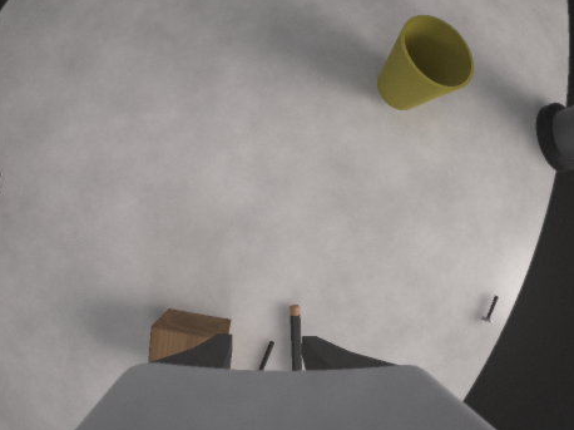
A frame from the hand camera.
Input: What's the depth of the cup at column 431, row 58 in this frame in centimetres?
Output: 27.0 cm
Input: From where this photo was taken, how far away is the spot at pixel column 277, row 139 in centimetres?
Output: 29.3 cm
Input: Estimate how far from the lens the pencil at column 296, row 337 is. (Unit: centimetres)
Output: 28.1 cm
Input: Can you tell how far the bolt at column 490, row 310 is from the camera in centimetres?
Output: 30.5 cm
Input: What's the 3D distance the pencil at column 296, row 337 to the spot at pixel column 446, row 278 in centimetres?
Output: 16.4 cm
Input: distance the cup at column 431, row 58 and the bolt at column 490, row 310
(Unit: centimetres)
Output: 26.7 cm
